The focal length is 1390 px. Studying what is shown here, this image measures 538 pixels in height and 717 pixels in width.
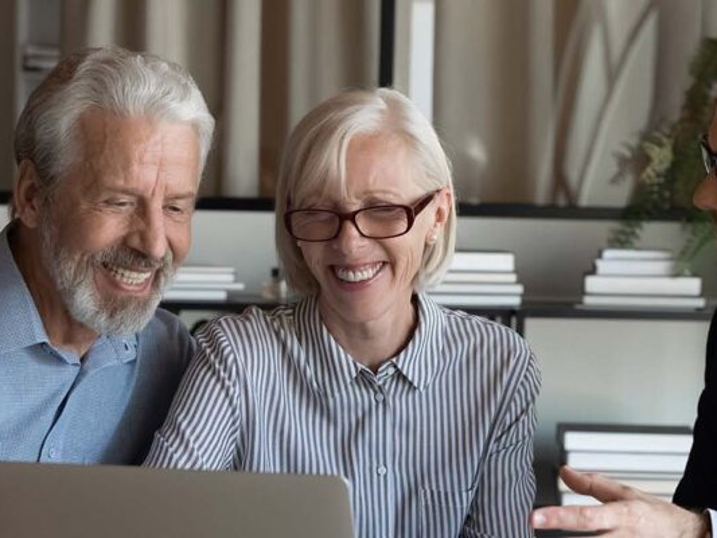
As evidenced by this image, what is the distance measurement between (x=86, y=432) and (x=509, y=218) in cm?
213

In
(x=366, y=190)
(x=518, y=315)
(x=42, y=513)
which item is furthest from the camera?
(x=518, y=315)

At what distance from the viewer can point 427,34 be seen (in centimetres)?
399

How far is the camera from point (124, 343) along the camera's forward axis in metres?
2.11

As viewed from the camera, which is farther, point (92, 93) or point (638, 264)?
point (638, 264)

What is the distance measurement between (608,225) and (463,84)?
584 millimetres

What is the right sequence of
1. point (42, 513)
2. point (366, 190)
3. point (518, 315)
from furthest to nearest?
1. point (518, 315)
2. point (366, 190)
3. point (42, 513)

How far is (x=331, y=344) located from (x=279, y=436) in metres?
0.15

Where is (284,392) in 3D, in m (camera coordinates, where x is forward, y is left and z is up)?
(2.03, 0.11, -0.18)

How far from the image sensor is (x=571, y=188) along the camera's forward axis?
4017mm

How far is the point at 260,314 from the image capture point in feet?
6.92

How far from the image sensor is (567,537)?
12.1 ft

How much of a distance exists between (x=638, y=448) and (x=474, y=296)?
583 mm

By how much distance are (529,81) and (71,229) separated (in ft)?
7.36

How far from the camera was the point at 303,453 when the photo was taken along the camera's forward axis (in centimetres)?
201

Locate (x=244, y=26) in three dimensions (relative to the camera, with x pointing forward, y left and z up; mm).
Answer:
(3953, 325, 691)

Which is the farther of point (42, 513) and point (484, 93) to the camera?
point (484, 93)

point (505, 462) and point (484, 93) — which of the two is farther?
point (484, 93)

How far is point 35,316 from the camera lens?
2.04 metres

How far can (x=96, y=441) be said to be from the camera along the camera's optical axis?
2067mm

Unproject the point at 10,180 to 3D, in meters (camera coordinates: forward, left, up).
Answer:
(4.09, 1.02, 0.26)

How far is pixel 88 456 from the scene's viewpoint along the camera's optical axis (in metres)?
2.07

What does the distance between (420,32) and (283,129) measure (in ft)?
1.59
